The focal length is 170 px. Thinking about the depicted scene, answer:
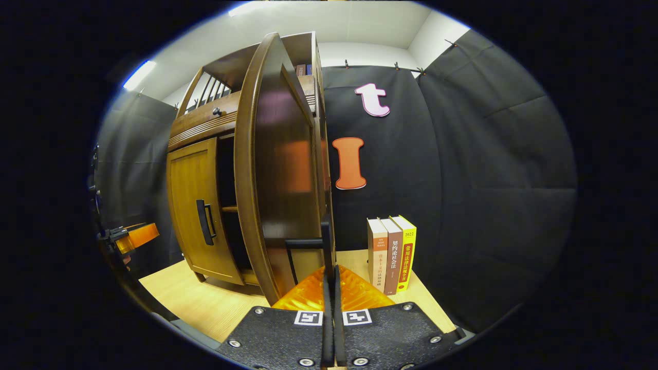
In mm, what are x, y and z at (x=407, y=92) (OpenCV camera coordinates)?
(522, -733, 830)

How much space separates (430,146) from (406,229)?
27.95 inches

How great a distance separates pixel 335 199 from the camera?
0.925 metres

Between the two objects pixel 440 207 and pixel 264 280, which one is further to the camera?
pixel 440 207

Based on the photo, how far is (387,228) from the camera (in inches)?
17.87

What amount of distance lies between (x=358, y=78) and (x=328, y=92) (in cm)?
24.8

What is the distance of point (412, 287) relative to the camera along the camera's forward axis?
0.441 m

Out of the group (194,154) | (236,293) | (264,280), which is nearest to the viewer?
(264,280)

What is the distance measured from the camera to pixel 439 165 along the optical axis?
0.822 meters

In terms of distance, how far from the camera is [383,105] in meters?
0.868

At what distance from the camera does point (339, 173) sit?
91.2 centimetres

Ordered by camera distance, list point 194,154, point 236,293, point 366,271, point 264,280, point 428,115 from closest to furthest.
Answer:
point 264,280, point 194,154, point 236,293, point 366,271, point 428,115

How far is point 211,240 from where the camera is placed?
1.180 feet

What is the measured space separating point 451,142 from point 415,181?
359mm

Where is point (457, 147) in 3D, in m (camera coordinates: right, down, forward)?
(0.711, -0.265, 0.686)

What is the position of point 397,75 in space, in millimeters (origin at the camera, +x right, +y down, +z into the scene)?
(482, -924, 834)

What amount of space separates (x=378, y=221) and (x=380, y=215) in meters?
0.372

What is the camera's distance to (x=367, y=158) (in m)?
0.899

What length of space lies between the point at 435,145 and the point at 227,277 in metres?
1.257

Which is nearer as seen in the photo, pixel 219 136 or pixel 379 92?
pixel 219 136

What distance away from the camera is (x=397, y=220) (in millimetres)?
521

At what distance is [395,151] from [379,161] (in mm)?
118
